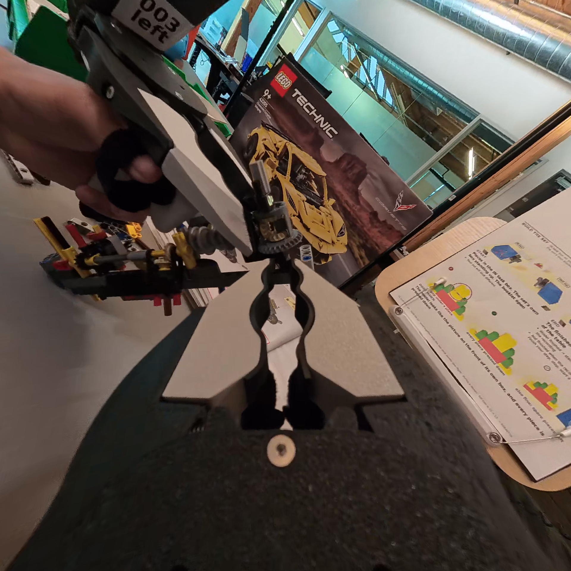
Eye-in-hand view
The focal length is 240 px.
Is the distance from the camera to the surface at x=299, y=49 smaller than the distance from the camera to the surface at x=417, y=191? No.
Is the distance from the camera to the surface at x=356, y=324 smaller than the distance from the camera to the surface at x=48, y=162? Yes.
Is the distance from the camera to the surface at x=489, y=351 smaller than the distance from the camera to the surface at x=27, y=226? No.
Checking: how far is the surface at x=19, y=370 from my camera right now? 15.6 cm.
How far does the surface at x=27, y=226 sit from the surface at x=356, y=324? 29.4 cm.
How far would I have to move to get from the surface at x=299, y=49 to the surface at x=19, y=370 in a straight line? 674.6 cm.
